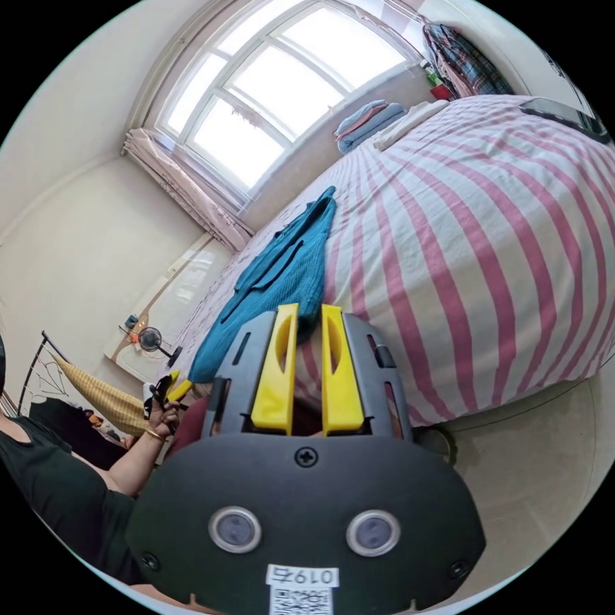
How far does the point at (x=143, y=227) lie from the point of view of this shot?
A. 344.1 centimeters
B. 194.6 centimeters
B.
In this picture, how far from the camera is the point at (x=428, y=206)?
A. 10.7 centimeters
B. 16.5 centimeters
B.
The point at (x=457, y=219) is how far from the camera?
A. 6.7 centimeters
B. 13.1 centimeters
B.
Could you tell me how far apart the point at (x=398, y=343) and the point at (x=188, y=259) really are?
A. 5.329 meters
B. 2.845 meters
B.
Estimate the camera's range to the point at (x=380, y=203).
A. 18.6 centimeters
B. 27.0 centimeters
B.
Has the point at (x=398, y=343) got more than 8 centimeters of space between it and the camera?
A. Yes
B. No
A.
